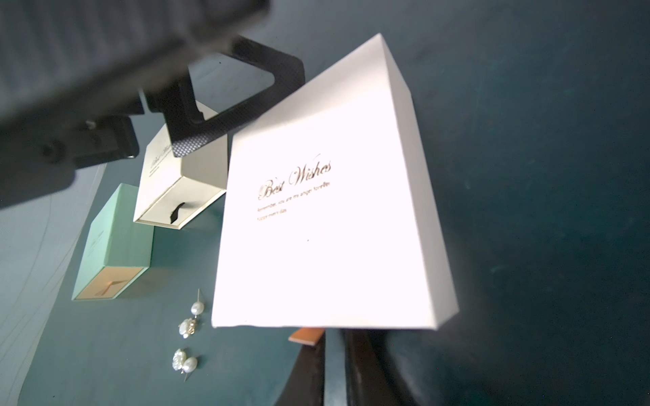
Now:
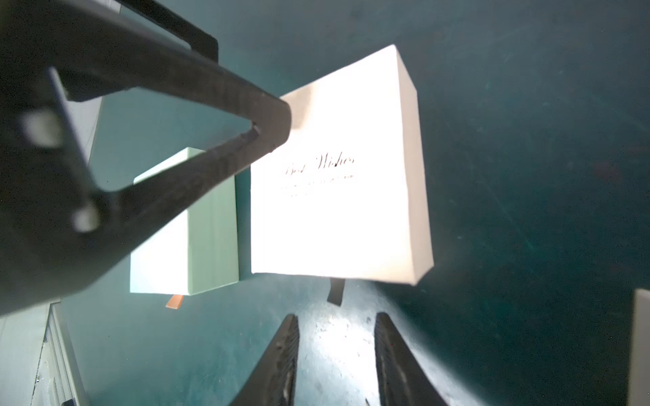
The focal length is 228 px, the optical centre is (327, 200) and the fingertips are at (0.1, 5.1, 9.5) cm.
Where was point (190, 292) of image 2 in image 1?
[106, 265]
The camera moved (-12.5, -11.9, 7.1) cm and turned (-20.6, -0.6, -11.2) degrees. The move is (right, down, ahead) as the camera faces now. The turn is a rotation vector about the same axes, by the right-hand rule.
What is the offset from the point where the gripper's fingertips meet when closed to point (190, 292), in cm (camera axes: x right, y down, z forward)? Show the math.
Match in image 1: (106, 265)
Lens distortion: small
Corrected for the turn = (106, 265) rotated by (20.6, 0.6, 11.2) degrees = (111, 139)
Parallax in y = 139 - 292 = -153 px
Pixels from centre = 139 - 200 = -61 px
Depth = (focal length · move down - pixels from centre · move ahead) / parallax = (228 · (-11.9) - (-61) · 7.1) / (-153) = (-2713.2 - (-433.1)) / (-153) = -2280.1 / (-153) = 14.9 cm
Right of the camera ≈ -8.9 cm
Down from the camera ≈ 5.6 cm
Offset = (right, down, depth) - fingertips = (-8.9, 5.6, 14.9) - (0.1, 5.1, 9.5) = (-9.0, 0.5, 5.4) cm
Between the fingers? no
